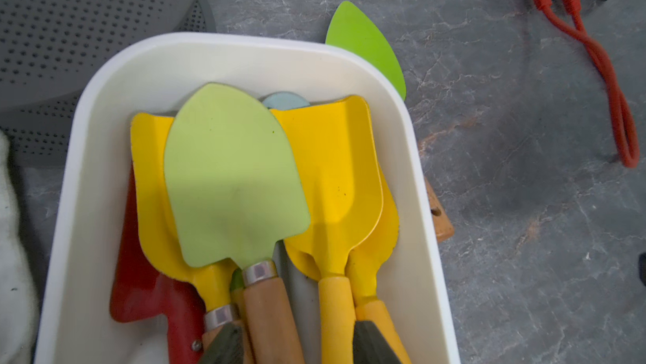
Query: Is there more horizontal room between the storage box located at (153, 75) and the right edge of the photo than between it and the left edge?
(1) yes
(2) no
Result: 1
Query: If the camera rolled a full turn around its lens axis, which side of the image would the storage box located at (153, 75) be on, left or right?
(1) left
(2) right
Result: 1
